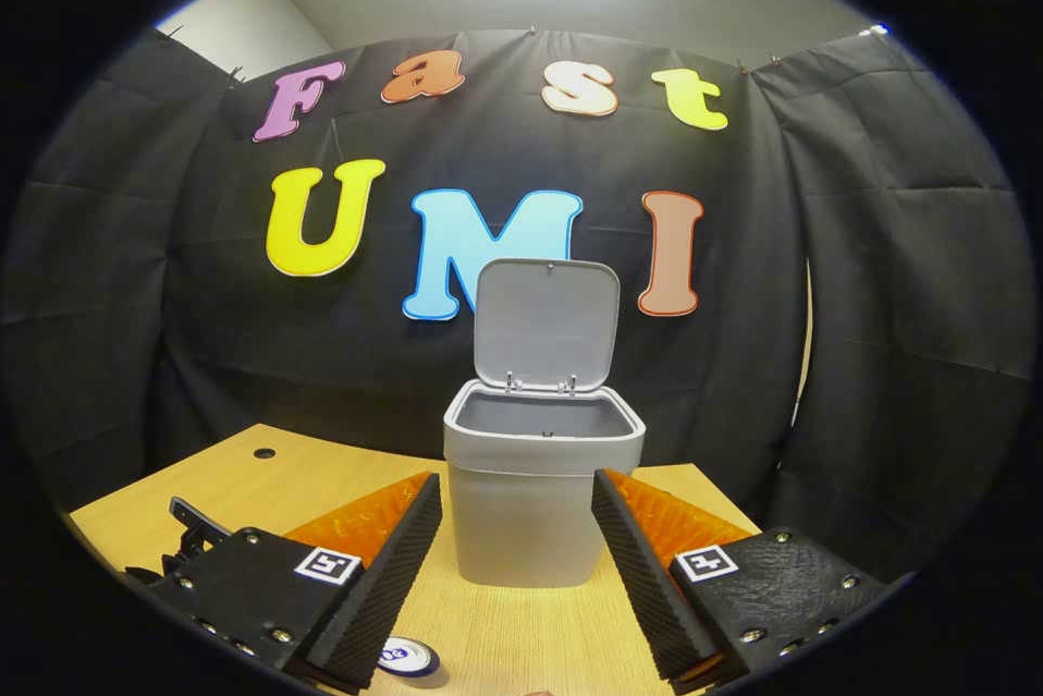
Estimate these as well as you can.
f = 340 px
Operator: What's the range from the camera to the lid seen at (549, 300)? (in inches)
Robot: 17.7 inches
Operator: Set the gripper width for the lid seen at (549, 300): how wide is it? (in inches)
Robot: 7.5 inches
